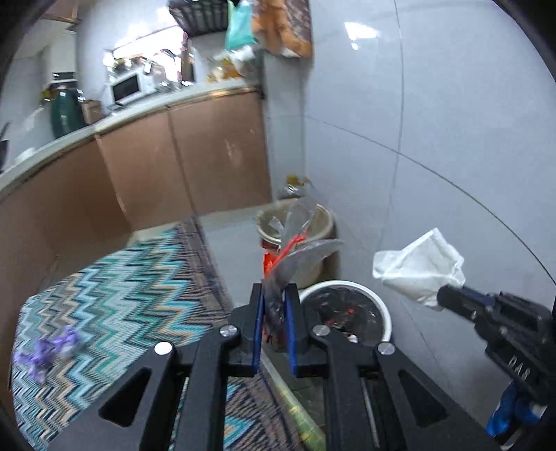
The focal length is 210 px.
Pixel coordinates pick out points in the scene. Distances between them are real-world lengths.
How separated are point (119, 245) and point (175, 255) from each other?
35.75 inches

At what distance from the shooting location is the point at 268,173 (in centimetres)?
114.1

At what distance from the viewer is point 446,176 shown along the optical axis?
246 mm

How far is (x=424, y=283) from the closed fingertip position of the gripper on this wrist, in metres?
0.114

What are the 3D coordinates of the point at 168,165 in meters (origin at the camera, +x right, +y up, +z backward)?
(-0.561, 0.355, -0.980)

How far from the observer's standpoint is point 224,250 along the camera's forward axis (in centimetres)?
108.0

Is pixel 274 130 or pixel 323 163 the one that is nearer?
pixel 323 163

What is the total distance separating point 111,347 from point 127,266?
0.576 ft

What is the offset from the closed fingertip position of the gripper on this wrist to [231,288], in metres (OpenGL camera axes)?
(-0.185, -0.204, -0.751)

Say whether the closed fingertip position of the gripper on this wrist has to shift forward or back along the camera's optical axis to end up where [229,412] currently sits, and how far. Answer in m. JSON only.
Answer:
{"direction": "forward", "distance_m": 0.027}

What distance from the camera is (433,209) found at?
29.2 centimetres

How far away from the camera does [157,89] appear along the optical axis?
1073 millimetres

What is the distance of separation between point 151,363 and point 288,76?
3.078 feet

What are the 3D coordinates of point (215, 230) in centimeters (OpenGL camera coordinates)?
(-34.8, 1.5, -122.0)

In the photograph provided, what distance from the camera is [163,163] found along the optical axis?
0.966m

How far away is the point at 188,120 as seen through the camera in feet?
2.863

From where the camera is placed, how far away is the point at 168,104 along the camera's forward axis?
79.7 centimetres

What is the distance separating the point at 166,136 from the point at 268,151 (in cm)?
52.9

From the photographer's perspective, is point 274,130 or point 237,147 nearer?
point 274,130

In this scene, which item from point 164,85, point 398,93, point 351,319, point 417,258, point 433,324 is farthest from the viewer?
point 164,85

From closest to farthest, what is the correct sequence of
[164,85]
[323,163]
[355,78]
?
1. [355,78]
2. [323,163]
3. [164,85]

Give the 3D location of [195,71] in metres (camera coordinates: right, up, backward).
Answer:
(-0.566, 1.146, -1.114)

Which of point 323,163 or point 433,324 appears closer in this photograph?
point 433,324

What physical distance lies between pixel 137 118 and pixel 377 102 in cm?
104.6

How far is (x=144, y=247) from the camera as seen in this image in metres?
0.381

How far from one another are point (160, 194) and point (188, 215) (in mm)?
212

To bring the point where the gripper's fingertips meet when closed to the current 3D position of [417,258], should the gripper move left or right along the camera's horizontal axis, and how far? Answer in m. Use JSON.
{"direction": "right", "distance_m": 0.106}
